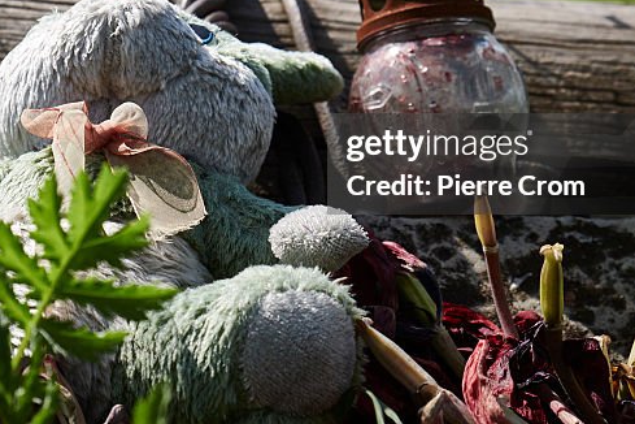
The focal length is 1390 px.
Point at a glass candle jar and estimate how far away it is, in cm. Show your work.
Pixel: (431, 48)
Edges: (360, 3), (527, 108)
Apparent span = √((527 − 360)² + (108 − 3)²) = 197 px
Real span ≈ 10.4 cm
Distance from the camera = focal length × real span ÷ apparent span = 1390 × 10.4 ÷ 197 = 73.4 cm
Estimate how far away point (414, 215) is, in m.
0.776
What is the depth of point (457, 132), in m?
0.729
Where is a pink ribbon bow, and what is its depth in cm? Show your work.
Pixel: (126, 151)
Edges: (27, 109), (205, 213)
Apparent span = √((205 − 27)² + (213 − 109)²) = 206 px
Real span ≈ 8.8 cm
Distance from the camera = focal length × real span ÷ apparent span = 1390 × 8.8 ÷ 206 = 59.4 cm
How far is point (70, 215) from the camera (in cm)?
45.1
